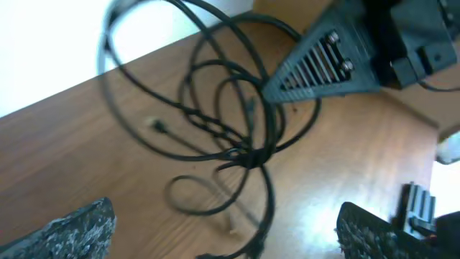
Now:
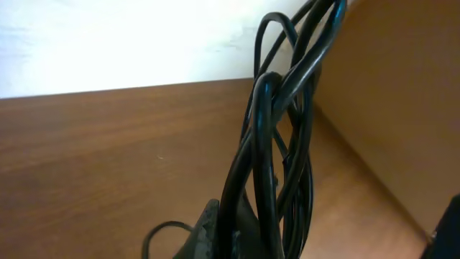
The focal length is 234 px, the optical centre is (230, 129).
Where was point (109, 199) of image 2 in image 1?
[109, 180]
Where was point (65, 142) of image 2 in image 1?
[49, 147]
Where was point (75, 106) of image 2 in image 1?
[44, 112]
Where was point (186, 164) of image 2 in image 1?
[169, 127]
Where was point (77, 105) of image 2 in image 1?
[46, 111]
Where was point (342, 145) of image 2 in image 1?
hidden
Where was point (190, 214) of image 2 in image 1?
[188, 168]
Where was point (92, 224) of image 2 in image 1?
hidden
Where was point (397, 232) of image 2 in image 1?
[390, 120]
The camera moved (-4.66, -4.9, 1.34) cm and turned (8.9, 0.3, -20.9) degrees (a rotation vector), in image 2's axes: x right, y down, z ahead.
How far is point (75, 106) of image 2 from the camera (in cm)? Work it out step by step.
Same point in image 1: (44, 112)
Lens distortion: small
With the camera's turn undone = (44, 112) rotated by (-8.9, -0.3, 20.9) degrees = (57, 83)
Parallax in y = 83 - 106 = -23 px
Pixels from centre = 83 - 129 = -46 px
Depth = (focal length * move down - pixels from centre * move ahead) / parallax = (234 * (-4.9) - (-46) * 1.34) / (-23) = (-1146.6 - (-61.64)) / (-23) = -1084.96 / (-23) = 47.2 cm
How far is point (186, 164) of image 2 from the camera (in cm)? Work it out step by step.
Same point in image 1: (169, 127)
Lens distortion: small
With the camera's turn undone = (169, 127) rotated by (-8.9, -0.3, 20.9) degrees = (166, 141)
Parallax in y = 141 - 164 = -23 px
Pixels from centre = 141 - 129 = 12 px
Depth = (focal length * move down - pixels from centre * move ahead) / parallax = (234 * (-4.9) - 12 * 1.34) / (-23) = (-1146.6 - 16.08) / (-23) = -1162.68 / (-23) = 50.6 cm
